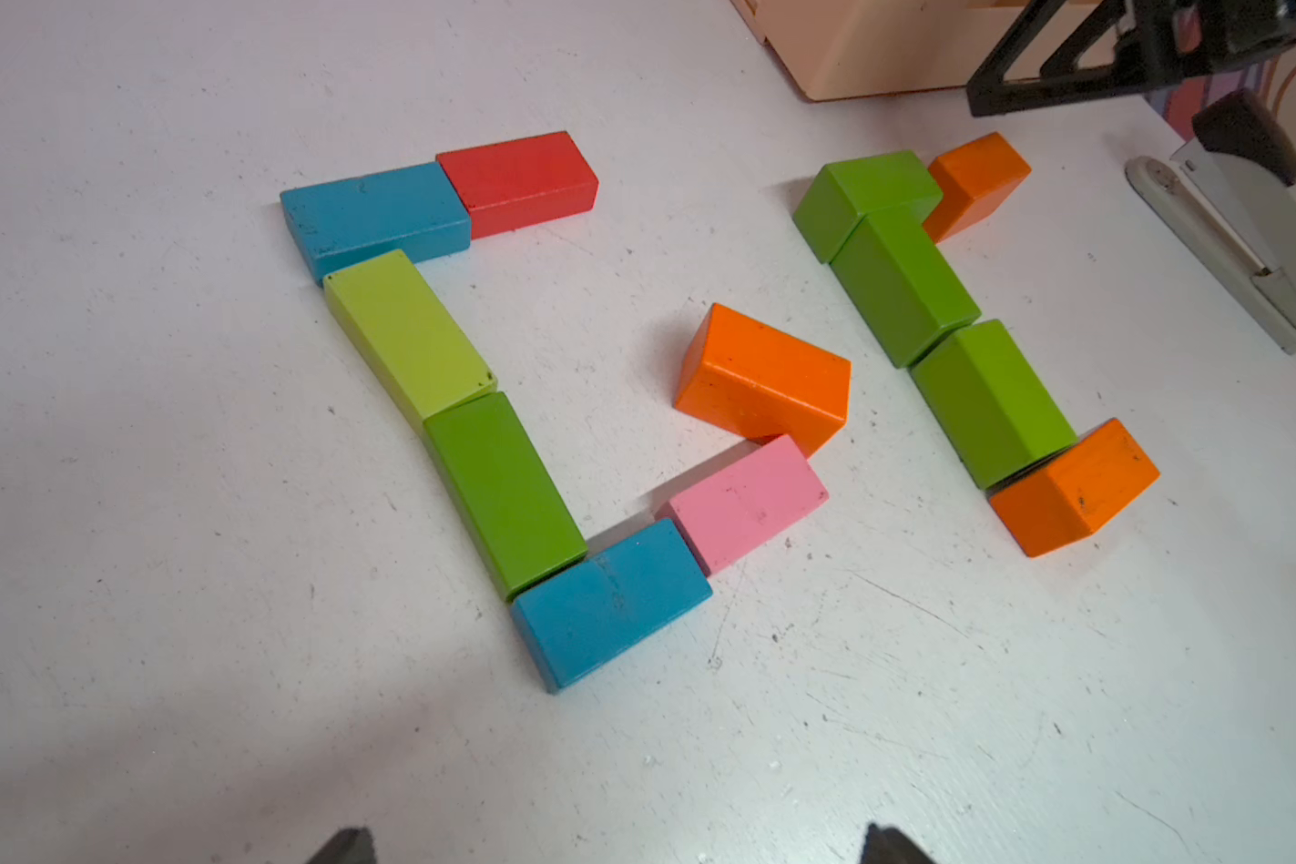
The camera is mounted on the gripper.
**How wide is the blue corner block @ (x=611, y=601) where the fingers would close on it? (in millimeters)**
29 mm

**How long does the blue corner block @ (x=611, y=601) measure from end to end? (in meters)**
0.060 m

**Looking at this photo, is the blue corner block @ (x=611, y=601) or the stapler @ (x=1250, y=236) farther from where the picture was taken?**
the stapler

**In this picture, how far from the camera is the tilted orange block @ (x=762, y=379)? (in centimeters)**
22.3 cm

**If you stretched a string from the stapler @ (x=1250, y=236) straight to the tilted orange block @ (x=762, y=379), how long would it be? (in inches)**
15.6 in

